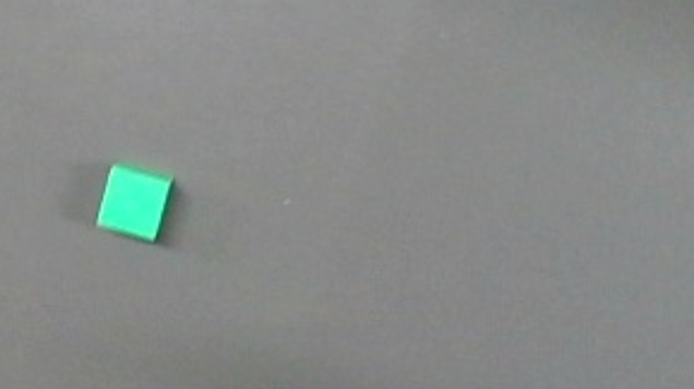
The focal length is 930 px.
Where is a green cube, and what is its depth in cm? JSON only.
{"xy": [133, 202], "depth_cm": 56.4}
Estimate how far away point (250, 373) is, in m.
0.599
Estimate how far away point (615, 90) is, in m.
0.564
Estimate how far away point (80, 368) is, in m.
0.599
